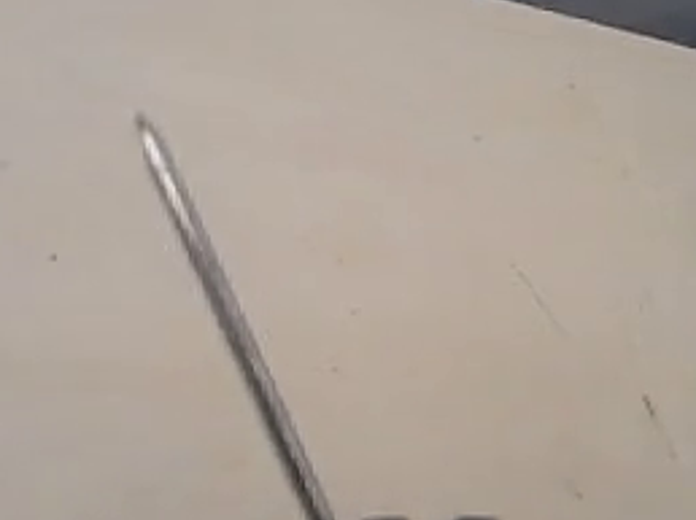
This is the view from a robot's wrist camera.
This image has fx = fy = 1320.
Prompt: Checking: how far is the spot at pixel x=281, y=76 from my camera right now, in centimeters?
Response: The depth is 44.7 centimeters.

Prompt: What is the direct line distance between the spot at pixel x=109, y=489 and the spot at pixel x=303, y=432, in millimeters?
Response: About 64 millimeters.

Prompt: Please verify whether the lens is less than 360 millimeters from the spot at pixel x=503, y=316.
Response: No.

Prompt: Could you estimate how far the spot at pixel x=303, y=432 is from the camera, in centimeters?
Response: Close to 37.6 centimeters.

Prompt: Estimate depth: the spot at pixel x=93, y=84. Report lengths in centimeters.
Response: It's roughly 39.6 centimeters from the lens.

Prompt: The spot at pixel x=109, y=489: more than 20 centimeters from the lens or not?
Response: Yes.

